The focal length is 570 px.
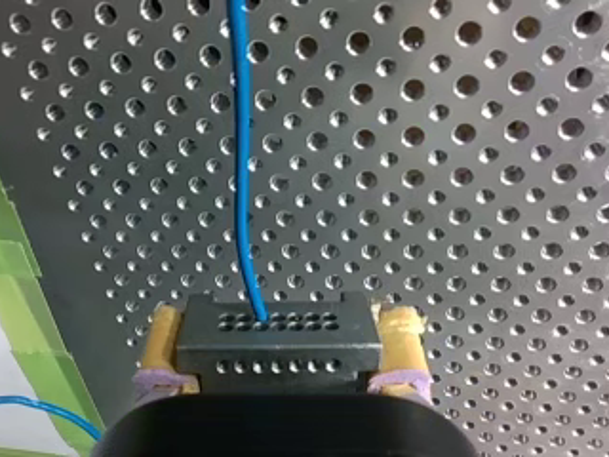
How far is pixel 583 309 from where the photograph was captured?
0.28 meters

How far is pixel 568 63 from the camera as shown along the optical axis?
218 millimetres

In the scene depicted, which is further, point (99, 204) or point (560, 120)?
point (99, 204)

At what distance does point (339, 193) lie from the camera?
0.867 ft

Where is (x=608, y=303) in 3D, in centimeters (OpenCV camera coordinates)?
(14.5, 3.6, 28.1)

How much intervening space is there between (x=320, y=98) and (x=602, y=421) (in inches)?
9.68

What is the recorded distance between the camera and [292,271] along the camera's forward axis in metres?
0.30

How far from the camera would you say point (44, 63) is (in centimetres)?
24.8

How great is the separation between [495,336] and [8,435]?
0.38 metres

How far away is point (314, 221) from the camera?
276 mm

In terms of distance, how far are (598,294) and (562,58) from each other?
4.67 inches

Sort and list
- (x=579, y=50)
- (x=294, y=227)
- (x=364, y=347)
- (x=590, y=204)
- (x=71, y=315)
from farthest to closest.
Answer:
(x=71, y=315), (x=294, y=227), (x=590, y=204), (x=579, y=50), (x=364, y=347)

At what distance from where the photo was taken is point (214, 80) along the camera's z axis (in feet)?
0.79

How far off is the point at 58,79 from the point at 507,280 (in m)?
0.23

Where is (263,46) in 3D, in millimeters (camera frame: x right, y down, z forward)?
(-17, -73, 232)

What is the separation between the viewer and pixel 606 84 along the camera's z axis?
0.723ft

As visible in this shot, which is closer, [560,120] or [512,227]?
[560,120]
